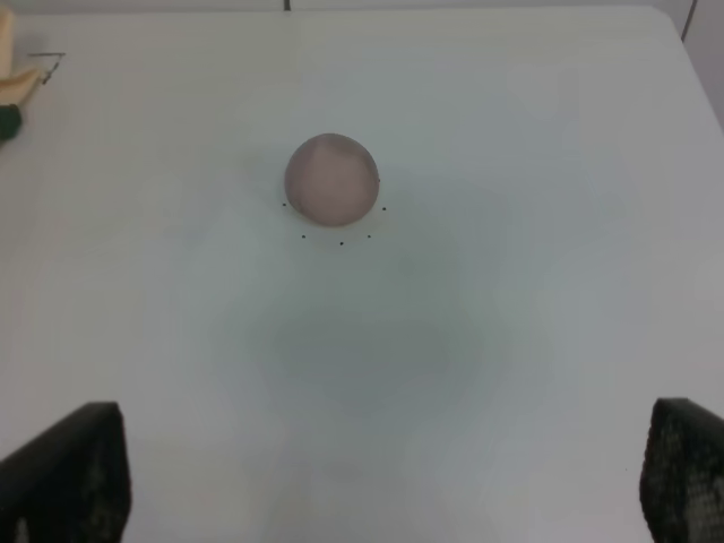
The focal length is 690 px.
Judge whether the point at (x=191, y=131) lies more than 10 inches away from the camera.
Yes
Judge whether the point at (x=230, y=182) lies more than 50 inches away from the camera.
No
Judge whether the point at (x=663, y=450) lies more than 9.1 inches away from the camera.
No
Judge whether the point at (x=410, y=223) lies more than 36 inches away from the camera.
No
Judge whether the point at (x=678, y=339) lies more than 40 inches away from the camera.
No
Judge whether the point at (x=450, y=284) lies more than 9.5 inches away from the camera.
Yes
